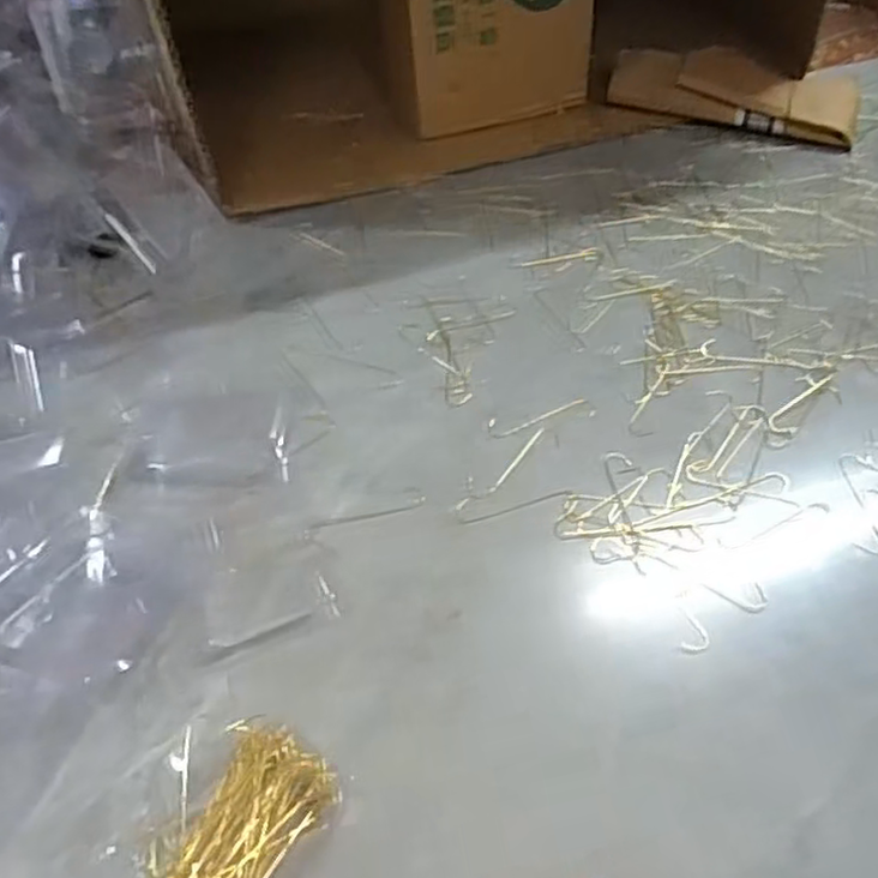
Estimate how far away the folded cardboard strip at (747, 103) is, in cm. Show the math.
Edges: (615, 64), (859, 111)
Physical size ~ 20.4 cm
Size in pixels = sqrt((859 - 615)**2 + (111 - 64)**2) = 248 px
Focal length ~ 830 px
Distance from the camera = focal length * physical size / size in pixels = 830 * 20.4 / 248 = 68.3 cm
